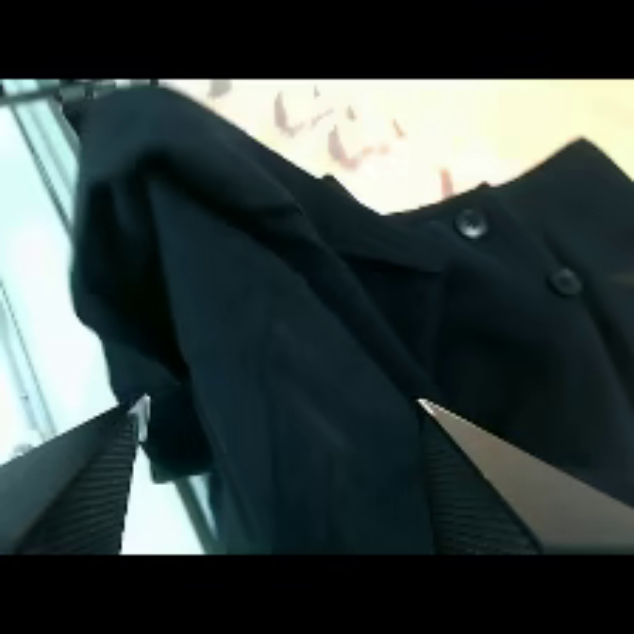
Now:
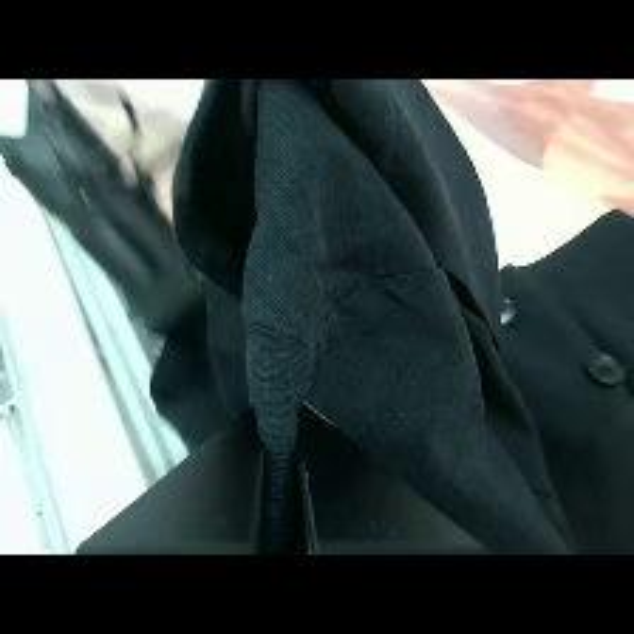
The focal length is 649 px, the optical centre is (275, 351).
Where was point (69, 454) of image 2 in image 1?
[50, 340]
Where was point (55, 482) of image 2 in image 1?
[36, 367]
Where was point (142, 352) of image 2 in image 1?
hidden
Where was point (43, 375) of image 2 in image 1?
[21, 262]
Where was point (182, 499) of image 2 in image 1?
on the gripper
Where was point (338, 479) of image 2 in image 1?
on the gripper
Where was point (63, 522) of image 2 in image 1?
[46, 404]
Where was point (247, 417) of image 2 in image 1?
on the gripper
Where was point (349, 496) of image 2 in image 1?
on the gripper
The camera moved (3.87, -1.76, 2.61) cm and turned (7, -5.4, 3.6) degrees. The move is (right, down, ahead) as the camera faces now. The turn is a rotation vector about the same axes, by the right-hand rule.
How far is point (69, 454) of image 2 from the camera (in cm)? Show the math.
In image 1: (50, 340)
Lens distortion: small
With the camera's turn undone = (50, 340) rotated by (-7, 5.4, -3.6) degrees = (118, 431)
Shift in x = 118 - 69 = 49 px
Pixels from centre = 118 - 275 = -157 px
Depth = (focal length * move right - pixels from centre * move ahead) / shift = (649 * 3.87 - (-157) * 2.61) / 49 = (2511.63 - (-409.77)) / 49 = 2921.4 / 49 = 59.6 cm
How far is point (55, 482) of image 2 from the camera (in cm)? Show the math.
In image 1: (36, 367)
Lens distortion: small
With the camera's turn undone = (36, 367) rotated by (-7, 5.4, -3.6) degrees = (105, 458)
Shift in x = 105 - 55 = 50 px
Pixels from centre = 105 - 275 = -170 px
Depth = (focal length * move right - pixels from centre * move ahead) / shift = (649 * 3.87 - (-170) * 2.61) / 50 = (2511.63 - (-443.7)) / 50 = 2955.33 / 50 = 59.1 cm
